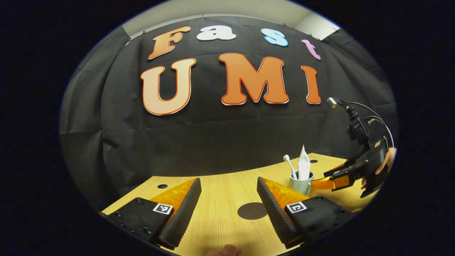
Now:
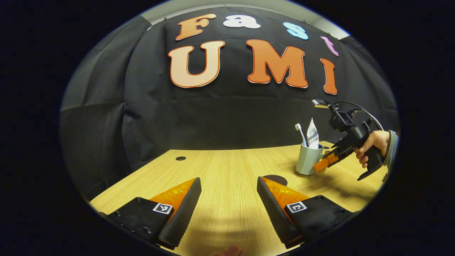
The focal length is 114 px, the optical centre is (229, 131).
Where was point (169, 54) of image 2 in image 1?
[141, 76]
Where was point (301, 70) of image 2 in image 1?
[280, 83]
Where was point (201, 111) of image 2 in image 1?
[176, 138]
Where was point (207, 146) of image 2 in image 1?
[187, 173]
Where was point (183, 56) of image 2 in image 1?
[154, 78]
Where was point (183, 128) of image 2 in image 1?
[161, 156]
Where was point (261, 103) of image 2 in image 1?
[237, 125]
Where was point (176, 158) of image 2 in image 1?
[158, 186]
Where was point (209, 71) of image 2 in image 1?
[180, 95]
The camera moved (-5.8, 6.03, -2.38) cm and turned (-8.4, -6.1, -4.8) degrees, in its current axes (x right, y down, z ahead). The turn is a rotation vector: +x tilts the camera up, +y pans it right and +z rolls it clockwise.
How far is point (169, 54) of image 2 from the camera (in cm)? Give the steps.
Same point in image 1: (141, 76)
Lens distortion: too large to triangulate
Depth by eye ≈ 41.8 cm
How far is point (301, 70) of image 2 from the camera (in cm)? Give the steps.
Same point in image 1: (280, 83)
Lens distortion: too large to triangulate
Depth by eye ≈ 48.3 cm
